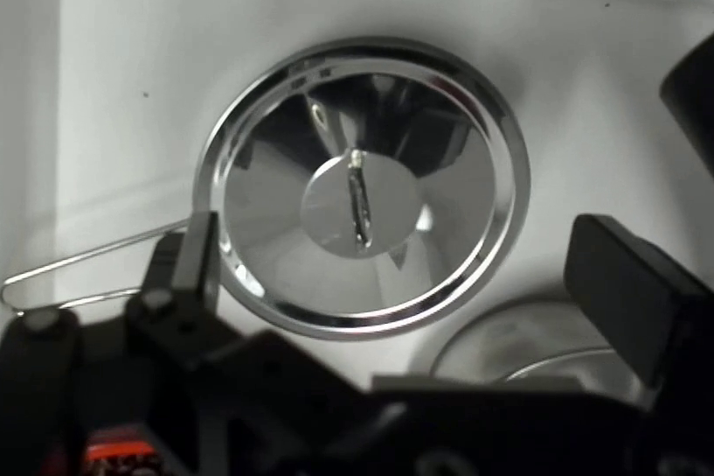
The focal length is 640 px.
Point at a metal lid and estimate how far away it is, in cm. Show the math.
Pixel: (363, 179)
Opposite edges: (312, 50), (415, 323)
Apparent size = sqrt((415 - 312)**2 + (323 - 50)**2) = 292 px
Real size ~ 9.4 cm
Depth = focal length * real size / apparent size = 640 * 9.4 / 292 = 20.6 cm
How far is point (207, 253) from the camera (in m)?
0.14
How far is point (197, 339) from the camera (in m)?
0.10
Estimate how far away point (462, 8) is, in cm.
19.6
